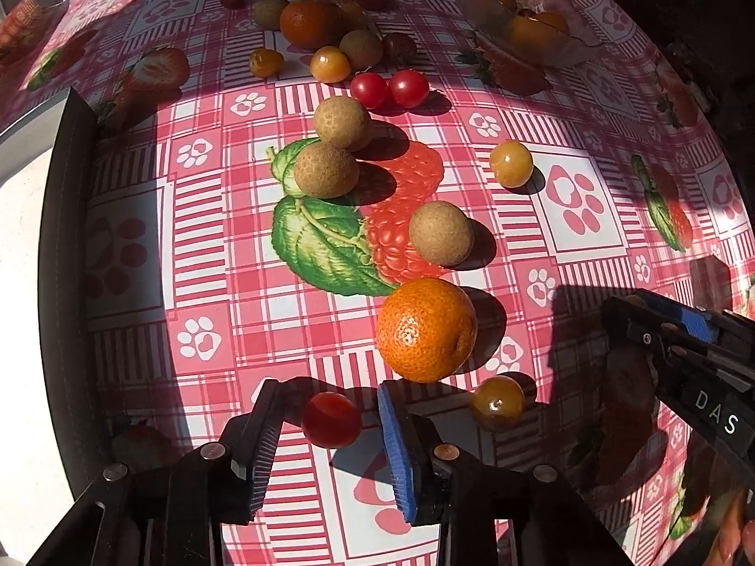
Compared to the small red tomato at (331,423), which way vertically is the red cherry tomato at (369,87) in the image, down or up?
Up
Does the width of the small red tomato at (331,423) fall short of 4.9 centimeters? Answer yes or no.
Yes
